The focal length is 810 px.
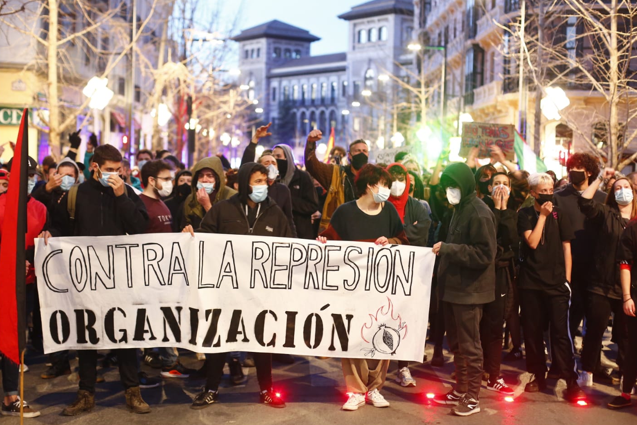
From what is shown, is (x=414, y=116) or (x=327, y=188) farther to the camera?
(x=414, y=116)

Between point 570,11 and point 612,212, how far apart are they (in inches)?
1009

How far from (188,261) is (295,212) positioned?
289 centimetres

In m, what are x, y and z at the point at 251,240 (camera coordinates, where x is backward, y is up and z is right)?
(-6.99, -0.24, -0.58)

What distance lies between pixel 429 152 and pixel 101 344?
2379 cm

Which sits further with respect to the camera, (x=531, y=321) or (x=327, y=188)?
(x=327, y=188)

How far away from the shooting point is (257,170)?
6.91 meters

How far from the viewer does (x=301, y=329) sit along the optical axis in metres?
6.98

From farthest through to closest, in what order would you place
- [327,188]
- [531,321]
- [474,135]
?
[474,135]
[327,188]
[531,321]

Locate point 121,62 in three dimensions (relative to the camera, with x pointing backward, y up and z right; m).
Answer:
(-43.35, 7.97, -10.48)

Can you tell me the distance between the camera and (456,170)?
6904 mm

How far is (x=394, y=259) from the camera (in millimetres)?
6971

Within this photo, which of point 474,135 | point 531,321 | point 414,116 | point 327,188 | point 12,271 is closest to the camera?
point 12,271

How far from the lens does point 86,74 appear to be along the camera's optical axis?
1406 inches

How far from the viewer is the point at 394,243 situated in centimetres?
703

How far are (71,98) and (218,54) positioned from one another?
676 centimetres

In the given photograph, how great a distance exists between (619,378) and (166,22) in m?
26.2

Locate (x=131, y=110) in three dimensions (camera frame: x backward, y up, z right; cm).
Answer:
(-2671, 334, -612)

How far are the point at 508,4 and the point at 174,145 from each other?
17.8 m

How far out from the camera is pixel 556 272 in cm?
718

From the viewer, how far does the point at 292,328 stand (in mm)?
6983

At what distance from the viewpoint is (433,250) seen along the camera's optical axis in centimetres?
683
